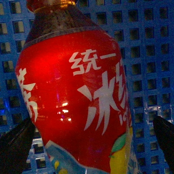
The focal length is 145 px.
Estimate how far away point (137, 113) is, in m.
0.13
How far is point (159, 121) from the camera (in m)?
0.09
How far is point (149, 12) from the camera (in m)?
0.12
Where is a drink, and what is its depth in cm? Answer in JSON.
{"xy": [74, 102], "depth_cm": 6.4}
